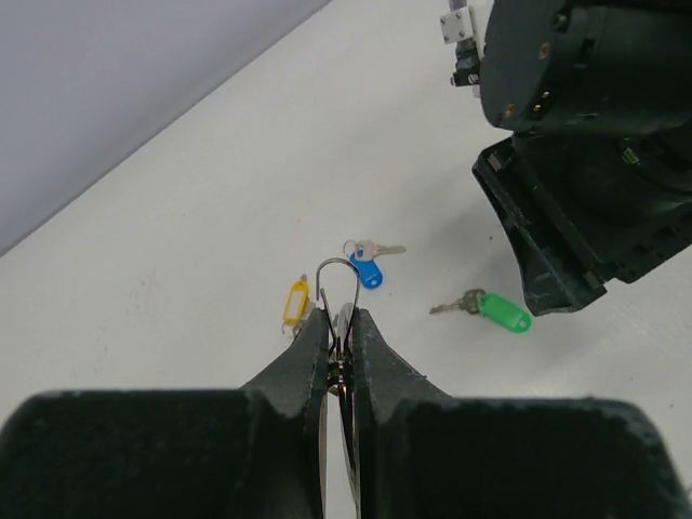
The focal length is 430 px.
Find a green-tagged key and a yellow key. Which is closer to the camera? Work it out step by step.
Green-tagged key: at (493, 307), depth ≈ 37.5 cm
Yellow key: at (298, 296), depth ≈ 44.2 cm
Compare the depths: 37.5 < 44.2
Answer: green-tagged key
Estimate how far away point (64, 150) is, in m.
0.608
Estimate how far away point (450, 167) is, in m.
0.458
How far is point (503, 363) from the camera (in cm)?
35.9
